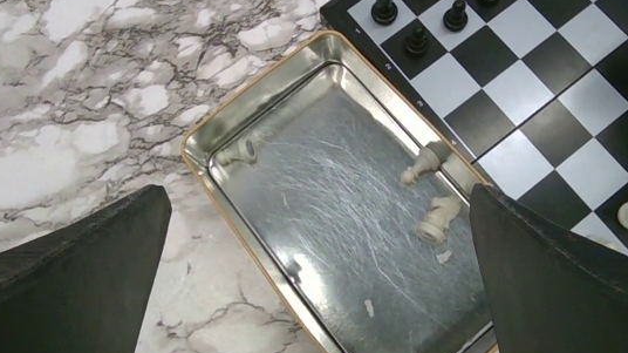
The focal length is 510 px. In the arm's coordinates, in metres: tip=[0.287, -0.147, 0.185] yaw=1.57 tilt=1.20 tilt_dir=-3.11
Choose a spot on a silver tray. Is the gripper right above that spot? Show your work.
Silver tray: at (309, 244)
Going straight down, the gripper lands at: (349, 252)
Offset right in the picture: about -0.025 m
Offset up in the picture: about 0.005 m
Picture right, in the arm's axes = (cos(yaw), sin(yaw)) = (cos(1.57), sin(1.57)) = (0.001, 1.000)
Picture up, in the arm's axes = (-sin(yaw), cos(yaw)) = (-1.000, 0.001)
Move = offset right * picture right + offset up * picture up = -0.025 * (0.001, 1.000) + 0.005 * (-1.000, 0.001) = (-0.005, -0.025) m
Goal = tip + move = (0.287, -0.147) + (-0.005, -0.025) = (0.282, -0.172) m
Distance to move = sqrt((-0.005)^2 + (-0.025)^2) = 0.025 m
Lined up (within 0.02 m)? 0.025 >= 0.02, so no
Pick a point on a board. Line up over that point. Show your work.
Board: at (603, 43)
Going straight down, the gripper lands at: (349, 252)
Offset right in the picture: about 0.161 m
Offset up in the picture: about 0.124 m
Picture right, in the arm's axes = (cos(yaw), sin(yaw)) = (cos(1.57), sin(1.57)) = (0.001, 1.000)
Picture up, in the arm's axes = (-sin(yaw), cos(yaw)) = (-1.000, 0.001)
Move = offset right * picture right + offset up * picture up = 0.161 * (0.001, 1.000) + 0.124 * (-1.000, 0.001) = (-0.124, 0.161) m
Goal = tip + move = (0.287, -0.147) + (-0.124, 0.161) = (0.163, 0.014) m
Distance to move = sqrt((-0.124)^2 + 0.161^2) = 0.203 m
Lined up before moving (within 0.02 m)? 0.203 >= 0.02, so no
